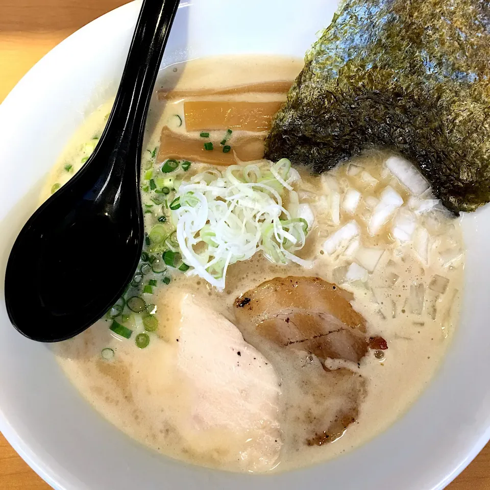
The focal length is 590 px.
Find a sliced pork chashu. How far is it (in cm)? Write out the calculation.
Pixel: (303, 338)
Endpoints: (287, 278), (337, 437)
Apparent size = √((337 - 287)² + (437 - 278)²) = 167 px
Actual size ≈ 6.7 cm
Depth = focal length · actual size / apparent size = 590 · 6.7 / 167 = 23.7 cm
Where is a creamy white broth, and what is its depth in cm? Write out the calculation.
Pixel: (377, 299)
Endpoints: (71, 378), (460, 247)
Apparent size = √((460 - 71)² + (378 - 247)²) = 410 px
Actual size ≈ 16.4 cm
Depth = focal length · actual size / apparent size = 590 · 16.4 / 410 = 23.6 cm
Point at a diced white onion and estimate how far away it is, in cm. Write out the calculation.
Pixel: (384, 209)
Endpoints: (369, 234), (395, 190)
Apparent size = √((395 - 369)² + (234 - 190)²) = 51 px
Actual size ≈ 2.1 cm
Depth = focal length · actual size / apparent size = 590 · 2.1 / 51 = 24.3 cm
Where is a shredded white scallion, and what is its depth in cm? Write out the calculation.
Pixel: (238, 218)
Endpoints: (177, 238), (296, 203)
Apparent size = √((296 - 177)² + (238 - 203)²) = 124 px
Actual size ≈ 5.0 cm
Depth = focal length · actual size / apparent size = 590 · 5.0 / 124 = 23.8 cm
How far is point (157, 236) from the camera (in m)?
0.240
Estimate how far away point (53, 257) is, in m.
0.221
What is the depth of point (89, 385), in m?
0.228
